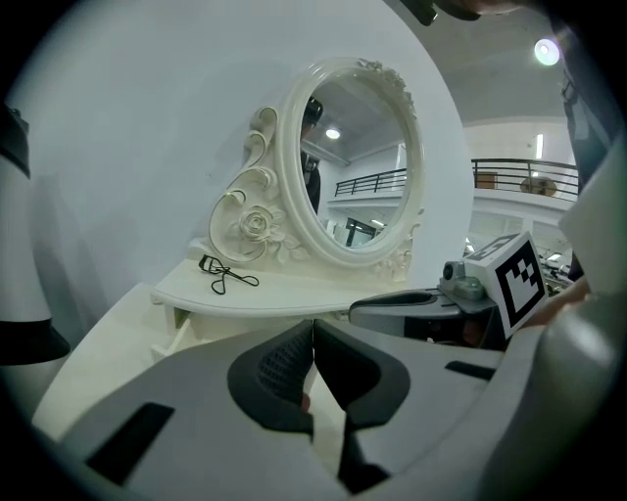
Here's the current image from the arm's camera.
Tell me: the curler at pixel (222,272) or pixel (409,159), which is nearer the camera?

the curler at pixel (222,272)

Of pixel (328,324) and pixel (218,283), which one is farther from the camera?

pixel (218,283)

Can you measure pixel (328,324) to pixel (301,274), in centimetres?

25.8 cm

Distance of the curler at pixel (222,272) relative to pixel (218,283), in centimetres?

2.6 cm

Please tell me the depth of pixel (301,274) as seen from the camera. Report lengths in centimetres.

35.2 cm

